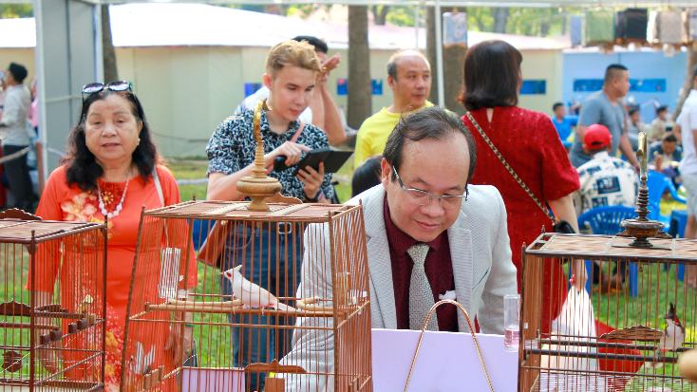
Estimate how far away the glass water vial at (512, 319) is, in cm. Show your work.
Endpoints: (511, 294), (511, 349)
True span ≈ 12.7 cm
Span in the image = 349 - 294 = 55 px
Focal length ≈ 980 px
Depth = focal length · true span / span in the image = 980 · 12.7 / 55 = 226.3 cm
